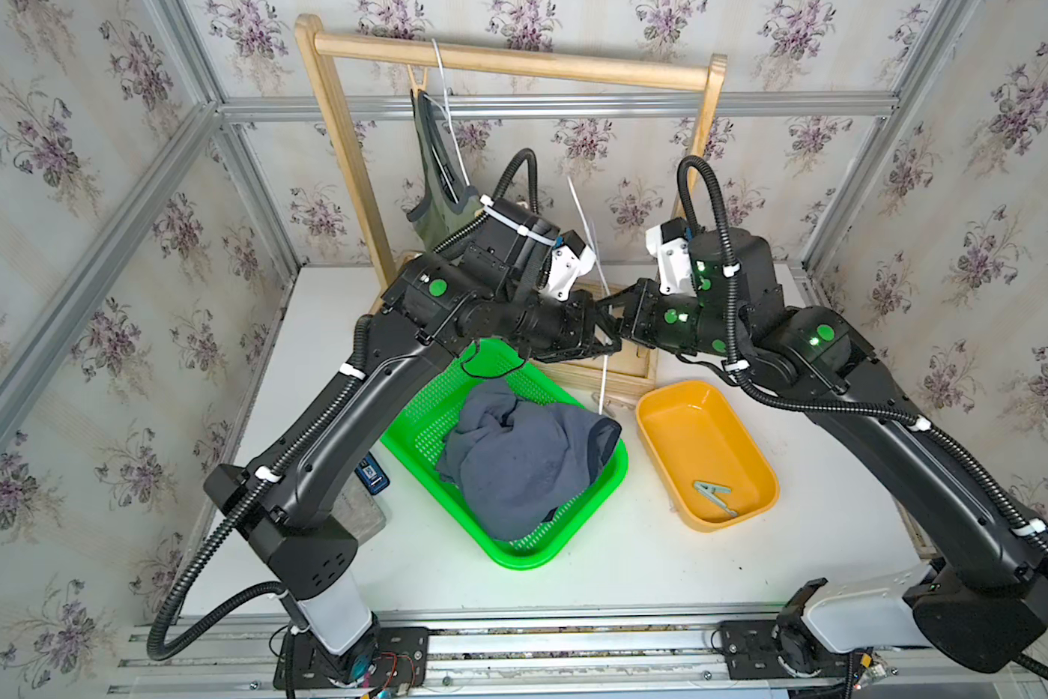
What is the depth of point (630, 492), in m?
0.909
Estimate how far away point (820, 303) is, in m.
1.234
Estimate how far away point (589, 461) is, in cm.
82.6
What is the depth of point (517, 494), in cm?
81.1
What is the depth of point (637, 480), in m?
0.919
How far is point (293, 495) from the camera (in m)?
0.413
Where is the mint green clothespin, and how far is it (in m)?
(710, 490), 0.885 m
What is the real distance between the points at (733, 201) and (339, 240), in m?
0.863
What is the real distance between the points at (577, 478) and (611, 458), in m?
0.071
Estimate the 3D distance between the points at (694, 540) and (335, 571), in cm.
58.1
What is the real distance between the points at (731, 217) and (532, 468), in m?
0.729
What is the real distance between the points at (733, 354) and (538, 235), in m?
0.204
